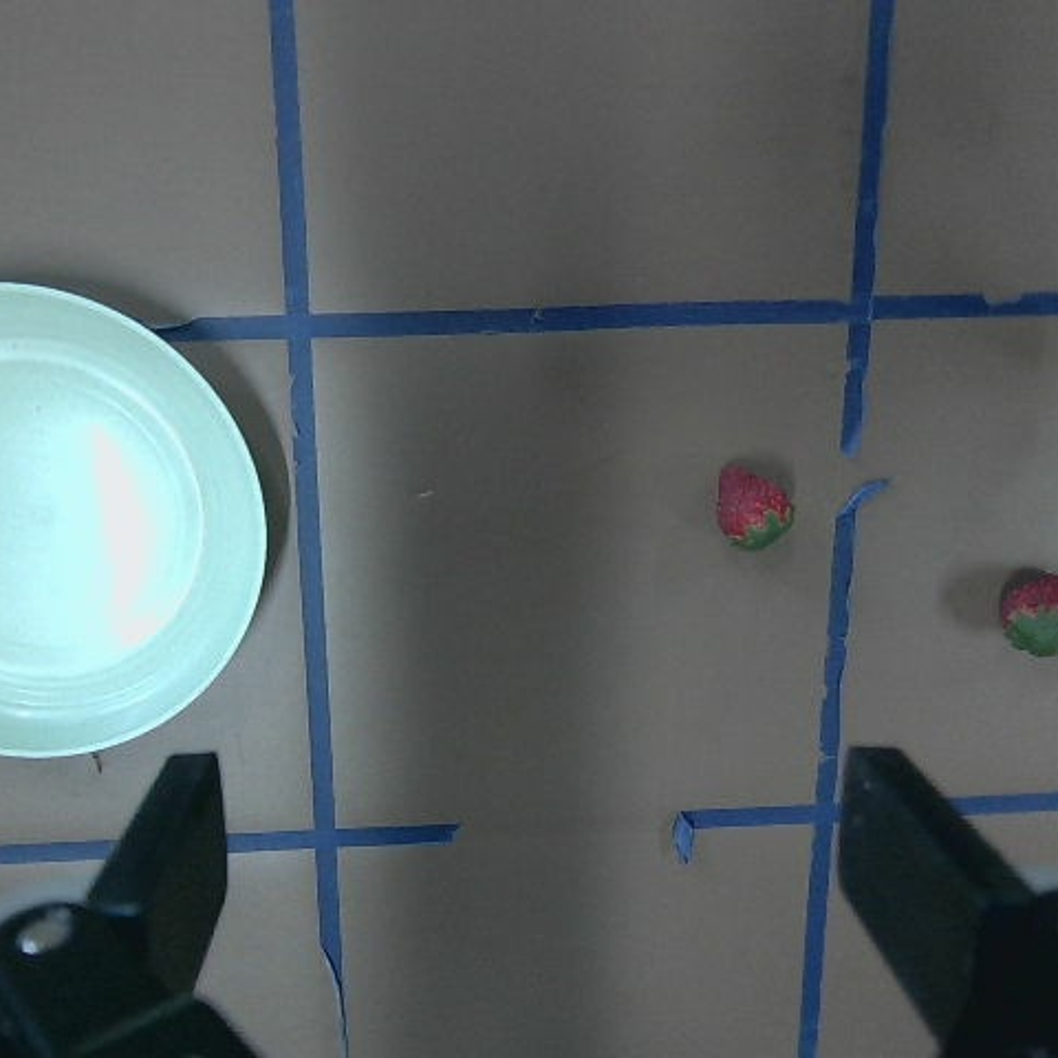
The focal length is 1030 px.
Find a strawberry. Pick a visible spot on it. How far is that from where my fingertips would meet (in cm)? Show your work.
Where the fingertips would meet: pixel (530, 775), depth ≈ 15.9 cm
Strawberry: pixel (754, 505), depth ≈ 42.6 cm
Forward = object depth - fingertip depth = 42.6 - 15.9 = 26.7 cm
Right of the fingertips ≈ 11.2 cm
Down from the fingertips ≈ -4.7 cm
Distance = sqrt(forward^2 + right^2 + down^2) = sqrt(26.7^2 + 11.2^2 + (-4.7)^2) = 29.3 cm
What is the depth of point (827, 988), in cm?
52.0
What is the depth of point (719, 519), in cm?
44.4
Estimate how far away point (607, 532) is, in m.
0.456
